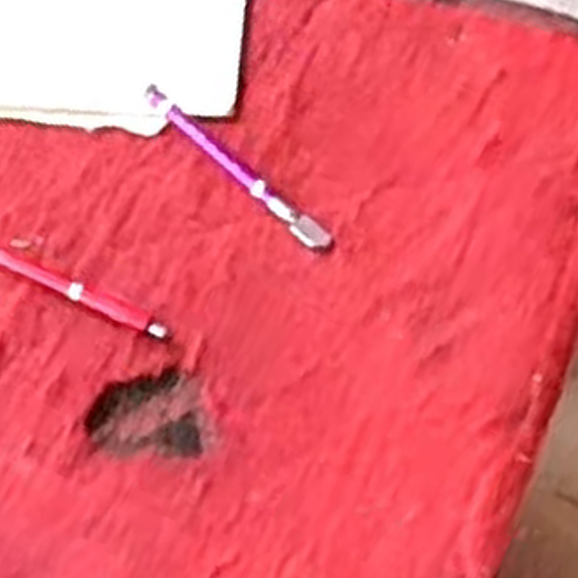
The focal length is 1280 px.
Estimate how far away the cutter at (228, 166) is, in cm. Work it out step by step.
Edge pixels: (145, 94), (329, 250)
Physical size across the view ≈ 15.4 cm
Size in pixels = √((329 - 145)² + (250 - 94)²) = 241 px
Distance = focal length × physical size / size in pixels = 1280 × 15.4 / 241 = 81.8 cm
